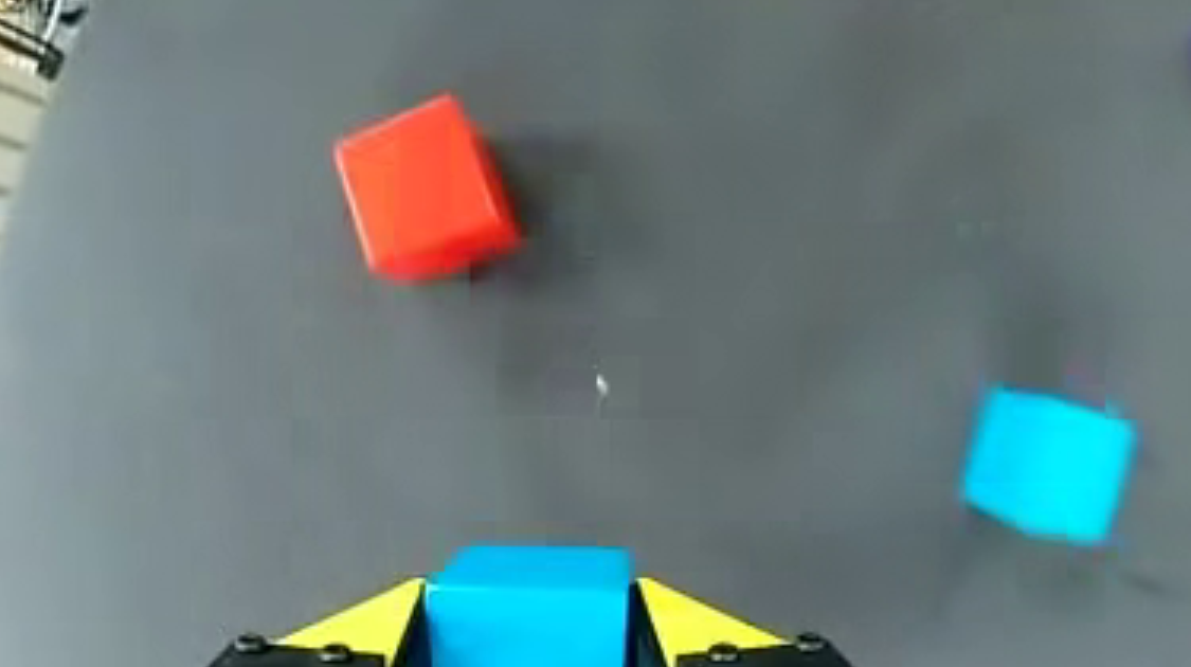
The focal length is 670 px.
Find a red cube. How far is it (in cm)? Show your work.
Location: (423, 192)
Edges: (354, 222), (492, 166)
Apparent size = sqrt((492 - 354)^2 + (222 - 166)^2) = 149 px
True size: about 3.1 cm
Depth = focal length * true size / apparent size = 670 * 3.1 / 149 = 13.9 cm
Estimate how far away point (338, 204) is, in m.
0.168
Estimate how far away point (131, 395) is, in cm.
17.7
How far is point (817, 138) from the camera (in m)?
0.154
